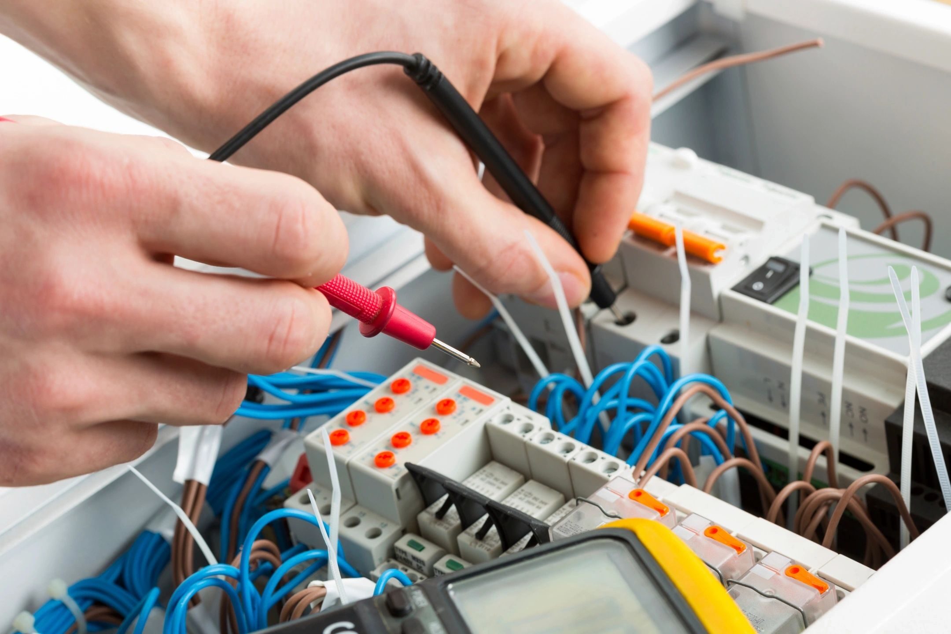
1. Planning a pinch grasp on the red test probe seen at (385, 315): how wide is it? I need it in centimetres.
Around 1.2 centimetres.
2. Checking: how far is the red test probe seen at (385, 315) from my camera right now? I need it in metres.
Around 0.370 metres.
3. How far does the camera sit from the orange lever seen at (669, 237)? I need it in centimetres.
Around 47.3 centimetres.
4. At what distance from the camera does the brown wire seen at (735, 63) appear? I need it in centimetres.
Around 54.1 centimetres.
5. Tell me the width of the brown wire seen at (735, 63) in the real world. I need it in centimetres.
Around 0.3 centimetres.
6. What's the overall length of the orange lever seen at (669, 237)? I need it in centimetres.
Around 3.1 centimetres.
